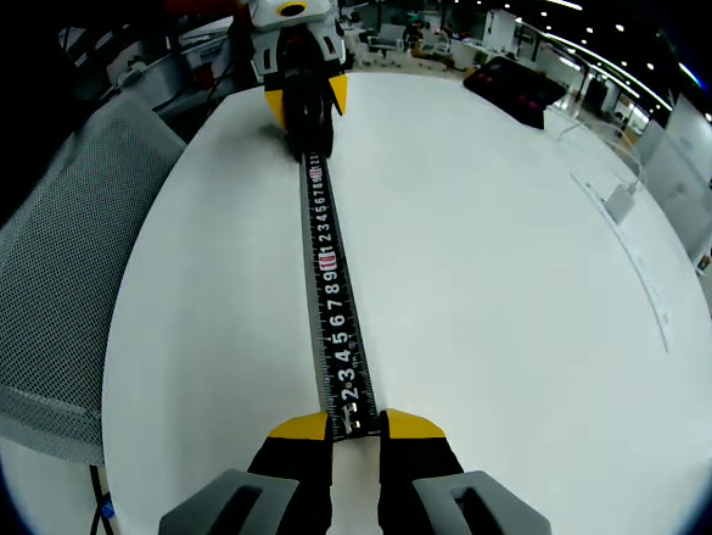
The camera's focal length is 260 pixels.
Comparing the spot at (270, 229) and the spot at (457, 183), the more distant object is the spot at (457, 183).
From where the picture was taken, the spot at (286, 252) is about 0.178 m away.
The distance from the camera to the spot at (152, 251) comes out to 0.182 m.
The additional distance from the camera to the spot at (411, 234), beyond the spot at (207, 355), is 0.053 m.
